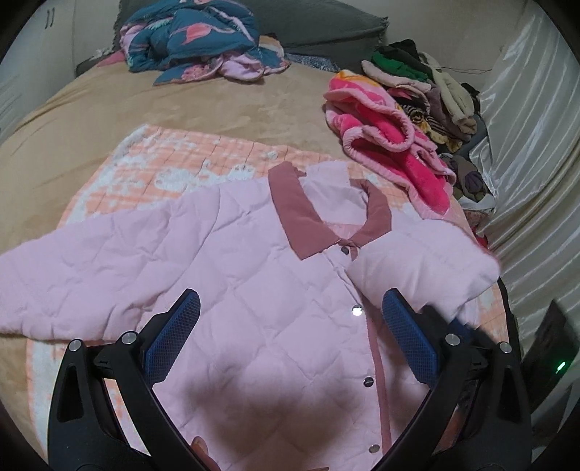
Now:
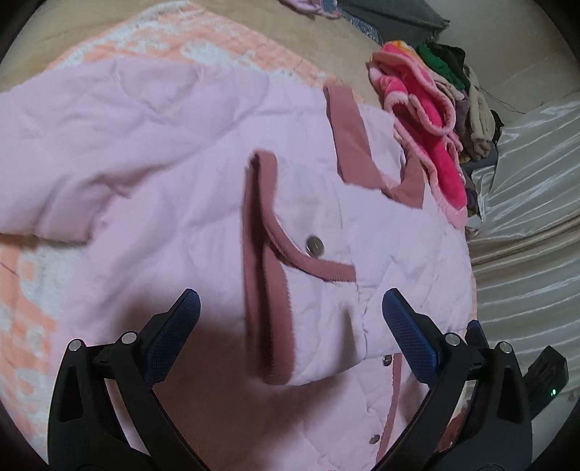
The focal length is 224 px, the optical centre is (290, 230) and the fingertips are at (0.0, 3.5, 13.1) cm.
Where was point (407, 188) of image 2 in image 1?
[368, 228]
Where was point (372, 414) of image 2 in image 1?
[359, 427]
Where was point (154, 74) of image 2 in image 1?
[140, 224]
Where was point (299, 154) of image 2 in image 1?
[254, 248]
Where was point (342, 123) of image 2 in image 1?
[285, 204]
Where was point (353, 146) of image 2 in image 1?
[300, 220]
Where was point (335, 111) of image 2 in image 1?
[277, 196]
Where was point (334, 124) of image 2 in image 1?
[278, 208]
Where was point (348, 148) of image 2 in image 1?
[295, 225]
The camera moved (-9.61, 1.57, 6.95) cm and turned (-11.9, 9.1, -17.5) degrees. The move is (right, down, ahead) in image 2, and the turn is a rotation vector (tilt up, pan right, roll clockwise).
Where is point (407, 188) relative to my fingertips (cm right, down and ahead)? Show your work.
Same point in image 1: (368, 228)
Lens distortion: too large to triangulate
Estimated depth ≈ 30.3 cm
Right of the camera ≈ 17.8 cm
Down from the camera ≈ -6.5 cm
From the fingertips = (right, down, depth) - fingertips = (17.8, -6.5, 30.3) - (0.0, 3.5, 13.1) = (17.8, -10.0, 17.2) cm
Would the fingertips close on that exact spot? no
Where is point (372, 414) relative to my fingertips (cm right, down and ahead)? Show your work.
Same point in image 1: (359, 427)
Lens distortion: too large to triangulate
Estimated depth ≈ 15.2 cm
Right of the camera ≈ 8.0 cm
Down from the camera ≈ 18.0 cm
From the fingertips = (right, down, depth) - fingertips = (8.0, 18.0, 15.2) - (0.0, 3.5, 13.1) = (8.0, 14.5, 2.1) cm
Would the fingertips close on that exact spot? no
